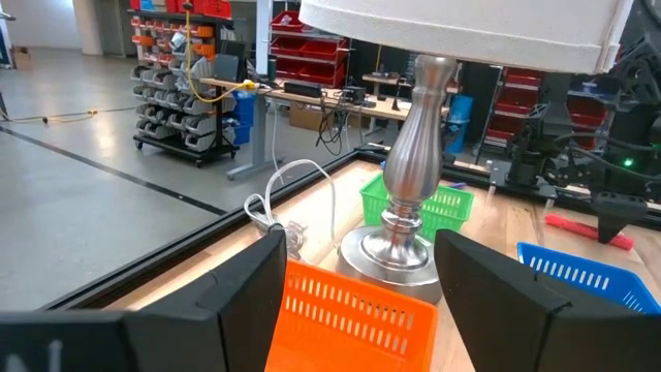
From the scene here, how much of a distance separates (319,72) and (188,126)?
2.70 meters

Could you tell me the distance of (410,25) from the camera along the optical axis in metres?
0.20

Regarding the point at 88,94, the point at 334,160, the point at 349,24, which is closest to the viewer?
the point at 349,24

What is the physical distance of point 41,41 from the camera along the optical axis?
14.980ft

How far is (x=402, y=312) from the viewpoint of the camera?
0.914 ft

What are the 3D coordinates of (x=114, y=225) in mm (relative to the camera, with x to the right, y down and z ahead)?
(-1167, 194, 1767)

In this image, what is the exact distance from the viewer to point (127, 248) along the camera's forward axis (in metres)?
1.60

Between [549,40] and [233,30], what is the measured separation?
8.488 ft

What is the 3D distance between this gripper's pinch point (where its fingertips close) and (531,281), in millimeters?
51

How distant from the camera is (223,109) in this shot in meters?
2.80

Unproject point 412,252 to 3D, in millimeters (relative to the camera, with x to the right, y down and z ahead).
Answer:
(87, 69, 367)

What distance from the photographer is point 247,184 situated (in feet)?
8.03

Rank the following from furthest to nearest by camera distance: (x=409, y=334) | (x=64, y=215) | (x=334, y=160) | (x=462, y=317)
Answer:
(x=64, y=215)
(x=334, y=160)
(x=409, y=334)
(x=462, y=317)

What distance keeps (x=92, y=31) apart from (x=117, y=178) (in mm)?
3929

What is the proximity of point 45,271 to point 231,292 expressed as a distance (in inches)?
71.75

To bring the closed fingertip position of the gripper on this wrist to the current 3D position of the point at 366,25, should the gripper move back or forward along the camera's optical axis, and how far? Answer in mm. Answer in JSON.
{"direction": "forward", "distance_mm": 101}

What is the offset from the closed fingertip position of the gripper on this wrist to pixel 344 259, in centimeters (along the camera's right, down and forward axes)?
(0.2, 5.9, 26.0)

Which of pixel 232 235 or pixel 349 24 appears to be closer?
pixel 349 24

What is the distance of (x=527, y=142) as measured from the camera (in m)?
0.66

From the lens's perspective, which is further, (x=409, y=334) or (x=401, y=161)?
(x=401, y=161)

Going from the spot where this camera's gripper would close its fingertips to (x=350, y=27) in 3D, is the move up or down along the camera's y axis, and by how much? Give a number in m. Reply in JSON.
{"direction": "up", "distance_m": 0.125}

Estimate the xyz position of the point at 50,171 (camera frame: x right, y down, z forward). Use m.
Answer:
(-1.950, -0.127, 2.279)

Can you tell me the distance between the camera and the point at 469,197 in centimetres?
50.7

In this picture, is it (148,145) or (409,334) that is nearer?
(409,334)

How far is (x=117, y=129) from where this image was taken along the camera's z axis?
3269 mm

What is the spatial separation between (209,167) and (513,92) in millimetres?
3084

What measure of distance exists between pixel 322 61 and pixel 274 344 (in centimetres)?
482.4
